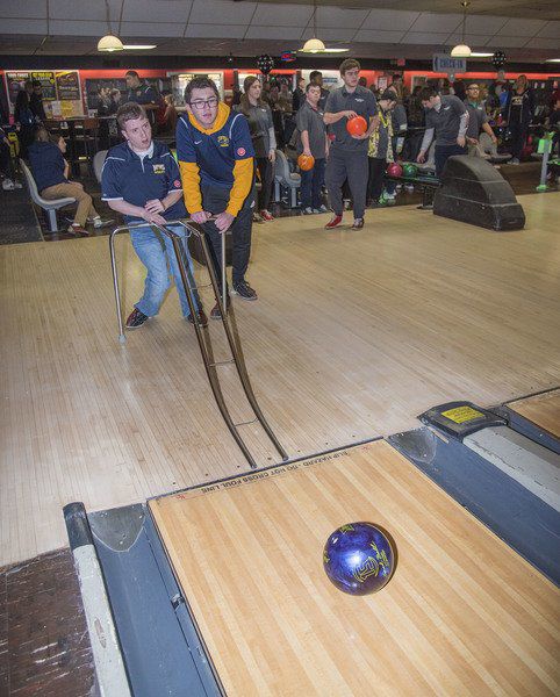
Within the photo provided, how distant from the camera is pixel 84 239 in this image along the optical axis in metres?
5.63

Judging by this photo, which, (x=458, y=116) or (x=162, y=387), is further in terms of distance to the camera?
(x=458, y=116)

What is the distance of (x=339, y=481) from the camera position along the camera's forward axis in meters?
2.08

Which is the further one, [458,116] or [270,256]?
[458,116]

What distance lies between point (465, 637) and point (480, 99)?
7.40 meters

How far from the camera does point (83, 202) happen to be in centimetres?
586

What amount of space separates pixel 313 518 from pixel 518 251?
3.71 metres

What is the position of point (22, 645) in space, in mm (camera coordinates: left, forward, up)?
(641, 1510, -739)

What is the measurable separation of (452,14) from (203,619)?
13655mm

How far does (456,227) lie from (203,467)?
4.31 m

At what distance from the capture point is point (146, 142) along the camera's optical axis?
295cm

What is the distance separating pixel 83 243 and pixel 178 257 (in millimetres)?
3469

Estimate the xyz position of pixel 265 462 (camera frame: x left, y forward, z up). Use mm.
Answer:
(53, 2225, -420)

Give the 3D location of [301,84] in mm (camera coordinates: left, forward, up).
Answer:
(-384, 10836, 4722)

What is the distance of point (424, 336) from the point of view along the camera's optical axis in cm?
329

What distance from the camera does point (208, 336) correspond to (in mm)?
3361

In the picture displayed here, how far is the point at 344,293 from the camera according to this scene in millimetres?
4000

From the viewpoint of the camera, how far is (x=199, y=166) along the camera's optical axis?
336cm

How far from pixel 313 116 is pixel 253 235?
146 centimetres

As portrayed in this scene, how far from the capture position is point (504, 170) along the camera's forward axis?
945 cm

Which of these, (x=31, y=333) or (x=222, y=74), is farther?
(x=222, y=74)

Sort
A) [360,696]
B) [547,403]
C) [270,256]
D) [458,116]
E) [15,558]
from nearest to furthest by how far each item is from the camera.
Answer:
[360,696], [15,558], [547,403], [270,256], [458,116]

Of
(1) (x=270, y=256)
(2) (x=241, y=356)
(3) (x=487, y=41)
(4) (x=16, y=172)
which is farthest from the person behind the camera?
(3) (x=487, y=41)
